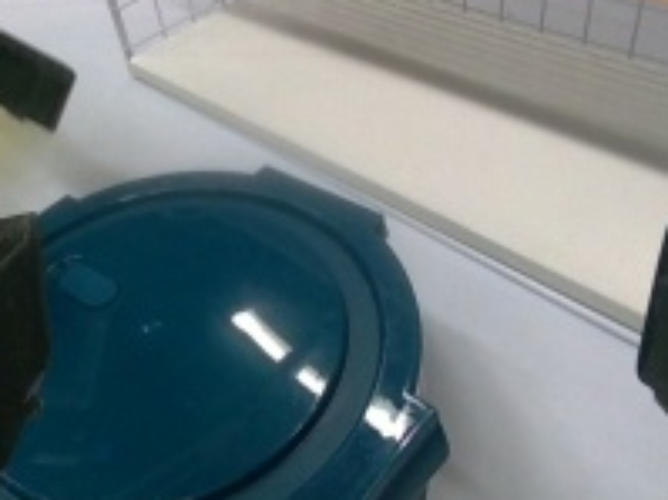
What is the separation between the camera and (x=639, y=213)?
0.981 ft

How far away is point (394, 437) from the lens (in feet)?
0.572

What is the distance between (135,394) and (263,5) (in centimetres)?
34.3

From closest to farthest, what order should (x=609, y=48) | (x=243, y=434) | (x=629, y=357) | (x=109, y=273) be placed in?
1. (x=243, y=434)
2. (x=109, y=273)
3. (x=629, y=357)
4. (x=609, y=48)

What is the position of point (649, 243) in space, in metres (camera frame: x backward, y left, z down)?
(-0.288, -0.119, -0.003)

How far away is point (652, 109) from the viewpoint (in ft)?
1.140

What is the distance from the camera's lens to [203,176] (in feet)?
0.813

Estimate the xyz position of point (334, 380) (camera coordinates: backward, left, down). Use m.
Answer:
(-0.187, 0.000, 0.033)

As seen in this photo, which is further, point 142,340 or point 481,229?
point 481,229

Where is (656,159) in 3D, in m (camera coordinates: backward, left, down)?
(-0.323, -0.137, -0.039)

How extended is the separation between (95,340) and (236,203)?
0.065 metres

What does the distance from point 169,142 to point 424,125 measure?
0.448 feet

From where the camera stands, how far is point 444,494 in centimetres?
23.6

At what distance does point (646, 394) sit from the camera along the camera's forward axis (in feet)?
0.844

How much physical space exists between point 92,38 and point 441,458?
413 millimetres

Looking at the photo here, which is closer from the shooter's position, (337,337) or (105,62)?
(337,337)

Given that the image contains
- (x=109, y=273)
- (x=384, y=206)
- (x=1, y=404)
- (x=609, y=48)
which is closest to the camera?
(x=1, y=404)

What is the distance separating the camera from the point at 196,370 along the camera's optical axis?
191 mm

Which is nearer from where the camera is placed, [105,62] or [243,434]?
[243,434]

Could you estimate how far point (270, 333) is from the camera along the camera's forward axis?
19.8cm

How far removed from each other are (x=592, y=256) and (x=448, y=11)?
0.692 ft

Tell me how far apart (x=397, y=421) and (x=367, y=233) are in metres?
0.066

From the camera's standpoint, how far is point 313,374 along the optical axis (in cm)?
18.8
